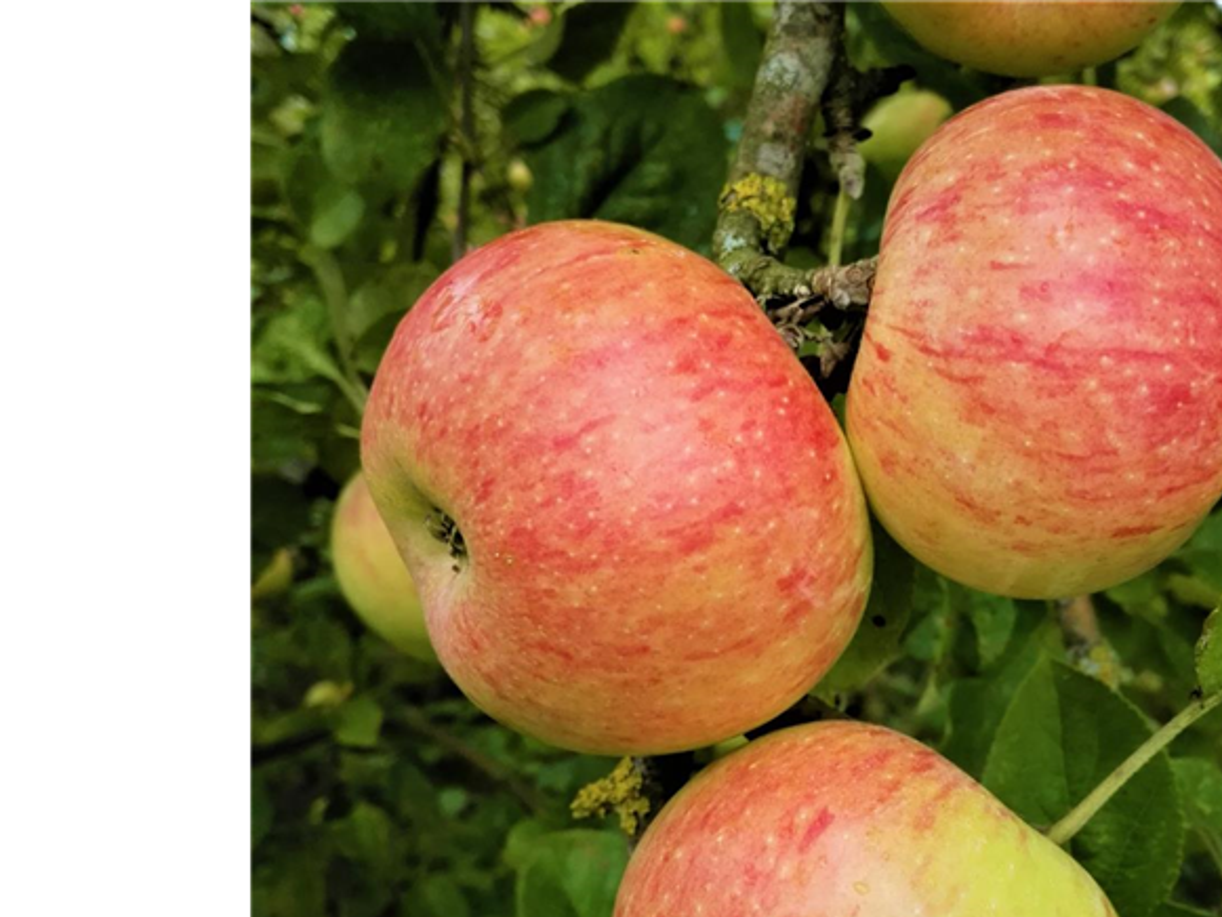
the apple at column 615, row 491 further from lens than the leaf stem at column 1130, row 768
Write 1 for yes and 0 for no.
0
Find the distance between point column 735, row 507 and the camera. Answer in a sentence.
Seen from the camera, point column 735, row 507 lies at a depth of 20.9 cm.
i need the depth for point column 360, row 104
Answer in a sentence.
Relative to the camera, point column 360, row 104 sits at a depth of 32.2 cm.
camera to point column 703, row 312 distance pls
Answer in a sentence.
Point column 703, row 312 is at a depth of 21.7 cm.
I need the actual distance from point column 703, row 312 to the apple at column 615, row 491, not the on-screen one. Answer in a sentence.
The distance from point column 703, row 312 to the apple at column 615, row 491 is 2.9 cm.
